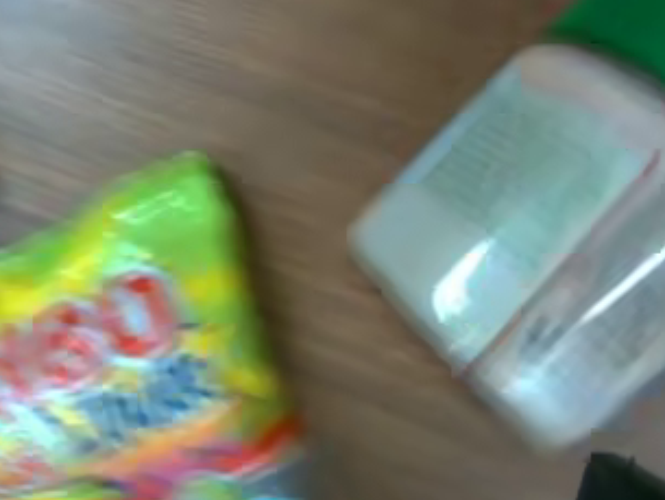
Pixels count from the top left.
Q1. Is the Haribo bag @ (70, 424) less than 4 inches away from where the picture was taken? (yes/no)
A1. No.

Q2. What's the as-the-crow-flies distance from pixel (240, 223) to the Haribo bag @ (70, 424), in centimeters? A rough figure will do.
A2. Around 7 centimeters.

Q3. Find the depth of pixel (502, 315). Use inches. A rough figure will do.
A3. Around 6 inches.

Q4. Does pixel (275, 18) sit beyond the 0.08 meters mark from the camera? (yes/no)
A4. Yes.

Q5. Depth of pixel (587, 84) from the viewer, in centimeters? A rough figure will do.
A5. Around 14 centimeters.

